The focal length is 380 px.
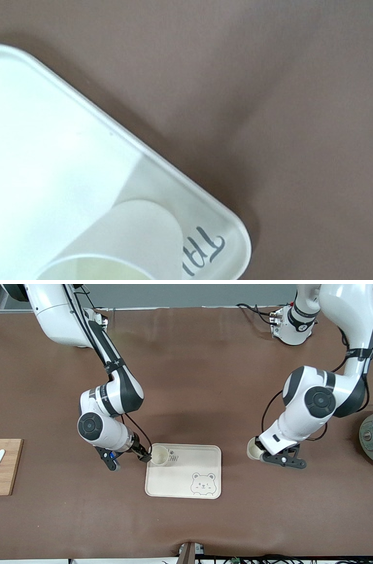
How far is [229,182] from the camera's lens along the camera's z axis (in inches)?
9.73

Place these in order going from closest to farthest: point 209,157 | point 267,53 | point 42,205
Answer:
point 267,53 < point 209,157 < point 42,205

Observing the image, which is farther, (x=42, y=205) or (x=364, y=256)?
(x=42, y=205)

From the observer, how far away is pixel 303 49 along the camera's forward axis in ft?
0.714

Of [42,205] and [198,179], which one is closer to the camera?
[198,179]

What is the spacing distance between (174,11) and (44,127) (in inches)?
4.38

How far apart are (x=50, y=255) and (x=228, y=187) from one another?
0.141 metres

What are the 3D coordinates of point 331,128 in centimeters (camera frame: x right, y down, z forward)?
(9.1, -0.7, 22.7)

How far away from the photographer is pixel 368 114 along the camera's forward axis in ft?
0.726

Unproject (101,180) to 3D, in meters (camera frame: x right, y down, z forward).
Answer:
(-0.056, 0.027, 0.258)

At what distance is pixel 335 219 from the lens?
243 mm

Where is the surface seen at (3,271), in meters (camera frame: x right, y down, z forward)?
(-0.136, 0.099, 0.292)

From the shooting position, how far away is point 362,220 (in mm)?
240

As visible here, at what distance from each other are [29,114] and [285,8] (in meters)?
0.171

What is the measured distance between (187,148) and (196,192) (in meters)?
0.030

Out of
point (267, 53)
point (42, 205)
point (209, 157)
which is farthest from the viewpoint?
point (42, 205)

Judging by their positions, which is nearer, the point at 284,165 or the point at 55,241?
the point at 284,165

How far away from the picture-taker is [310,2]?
210 mm

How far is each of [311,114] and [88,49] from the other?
0.463ft

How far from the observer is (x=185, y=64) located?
0.231m

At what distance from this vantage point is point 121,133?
0.240 m

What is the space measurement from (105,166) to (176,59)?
0.276 ft

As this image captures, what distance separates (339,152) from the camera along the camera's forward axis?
23.0 cm
